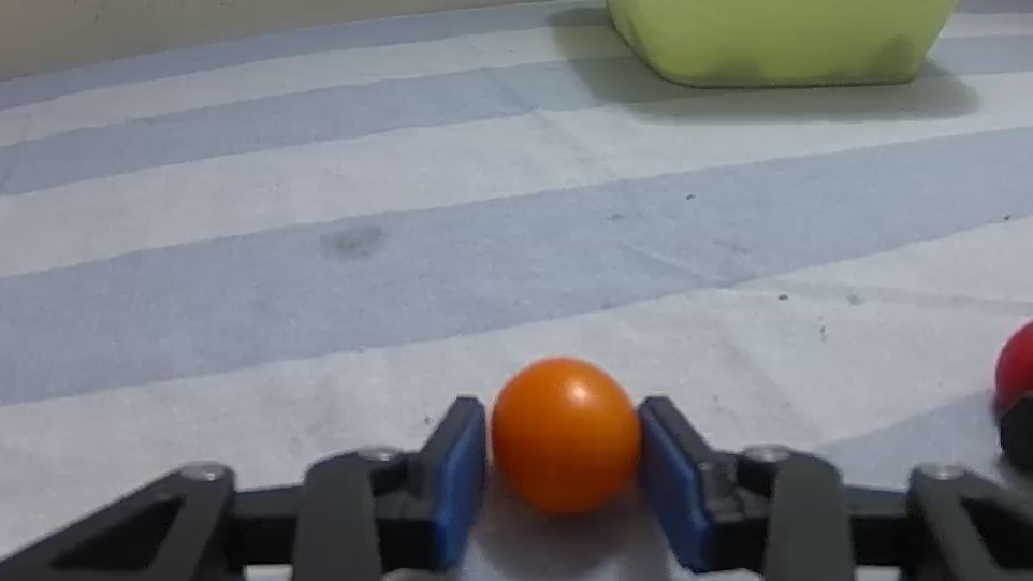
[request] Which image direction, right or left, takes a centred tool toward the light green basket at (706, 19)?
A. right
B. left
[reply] A.
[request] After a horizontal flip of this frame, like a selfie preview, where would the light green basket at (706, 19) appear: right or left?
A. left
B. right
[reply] A.
